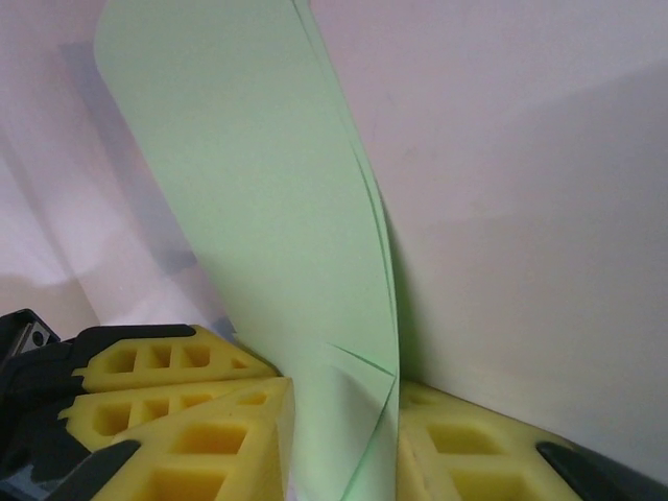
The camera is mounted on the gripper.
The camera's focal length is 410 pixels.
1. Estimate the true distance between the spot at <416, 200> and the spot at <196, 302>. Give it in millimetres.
149
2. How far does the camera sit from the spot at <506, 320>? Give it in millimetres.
62
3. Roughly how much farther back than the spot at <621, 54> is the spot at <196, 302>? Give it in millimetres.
149
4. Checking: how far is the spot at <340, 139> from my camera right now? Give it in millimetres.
70
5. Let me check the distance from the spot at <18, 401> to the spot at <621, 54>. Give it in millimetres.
166
